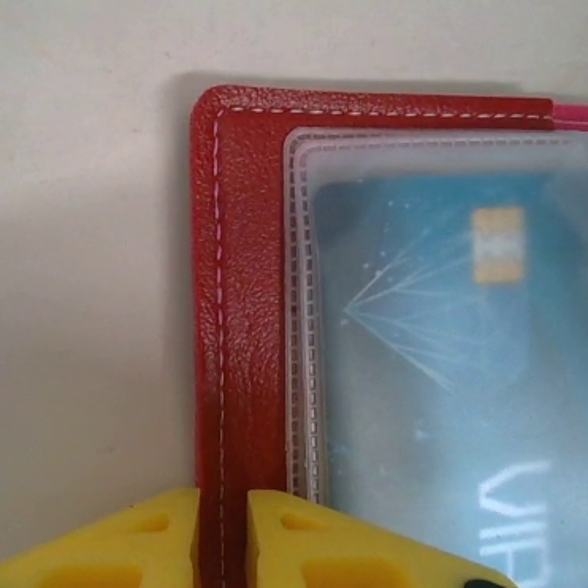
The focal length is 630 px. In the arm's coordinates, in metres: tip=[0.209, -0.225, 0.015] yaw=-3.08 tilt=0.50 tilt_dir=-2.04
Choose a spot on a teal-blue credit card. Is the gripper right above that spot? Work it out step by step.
Teal-blue credit card: pixel (454, 385)
Spot straight below the gripper: (226, 521)
Offset right in the picture ≈ 0.036 m
Offset up in the picture ≈ 0.019 m
Picture right, in the arm's axes = (cos(yaw), sin(yaw)) = (cos(-3.08), sin(-3.08)) = (-0.998, -0.062)
Picture up, in the arm's axes = (-sin(yaw), cos(yaw)) = (0.062, -0.998)
Move = offset right · picture right + offset up · picture up = 0.036 · (-0.998, -0.062) + 0.019 · (0.062, -0.998) = (-0.035, -0.021) m
Goal = tip + move = (0.209, -0.225) + (-0.035, -0.021) = (0.174, -0.246) m
Length of the move = √((-0.035)² + (-0.021)²) = 0.041 m
Lined up (within 0.02 m)? 0.041 ≥ 0.02, so no
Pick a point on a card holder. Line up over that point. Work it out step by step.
Card holder: pixel (240, 305)
Spot straight below the gripper: (226, 521)
Offset right in the picture ≈ 0.001 m
Offset up in the picture ≈ 0.033 m
Picture right, in the arm's axes = (cos(yaw), sin(yaw)) = (cos(-3.08), sin(-3.08)) = (-0.998, -0.062)
Picture up, in the arm's axes = (-sin(yaw), cos(yaw)) = (0.062, -0.998)
Move = offset right · picture right + offset up · picture up = 0.001 · (-0.998, -0.062) + 0.033 · (0.062, -0.998) = (0.001, -0.033) m
Goal = tip + move = (0.209, -0.225) + (0.001, -0.033) = (0.210, -0.258) m
Length of the move = √(0.001² + (-0.033)²) = 0.033 m
Lined up before moving (within 0.02 m)? 0.033 ≥ 0.02, so no
